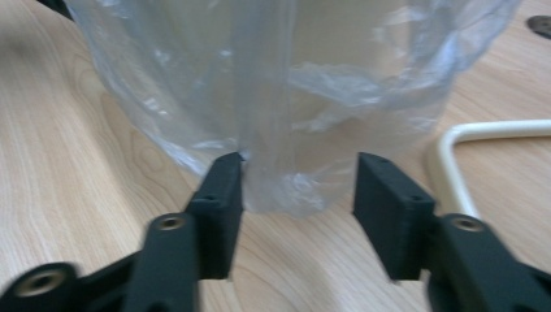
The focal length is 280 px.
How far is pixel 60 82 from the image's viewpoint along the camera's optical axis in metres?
0.243

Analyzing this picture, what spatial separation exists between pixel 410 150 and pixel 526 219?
0.248 feet

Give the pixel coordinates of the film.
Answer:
(273, 98)

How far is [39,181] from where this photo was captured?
0.185 meters

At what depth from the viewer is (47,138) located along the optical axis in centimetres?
20.7

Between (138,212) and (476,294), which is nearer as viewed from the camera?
(476,294)

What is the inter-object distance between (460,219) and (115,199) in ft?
0.597

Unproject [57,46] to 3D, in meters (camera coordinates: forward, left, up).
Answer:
(0.275, 0.213, 0.107)

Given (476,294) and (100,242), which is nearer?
(476,294)

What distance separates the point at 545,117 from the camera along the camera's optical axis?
21.3 centimetres

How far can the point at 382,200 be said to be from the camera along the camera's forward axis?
81 millimetres

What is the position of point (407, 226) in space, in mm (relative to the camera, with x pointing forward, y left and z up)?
(70, -33, -18)

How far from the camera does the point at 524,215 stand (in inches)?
6.62

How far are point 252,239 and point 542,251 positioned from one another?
16.1 centimetres

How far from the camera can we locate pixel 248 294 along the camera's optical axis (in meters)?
0.145

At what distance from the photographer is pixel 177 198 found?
0.176 meters

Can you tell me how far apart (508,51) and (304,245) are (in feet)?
0.888

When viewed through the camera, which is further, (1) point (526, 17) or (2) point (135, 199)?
(1) point (526, 17)
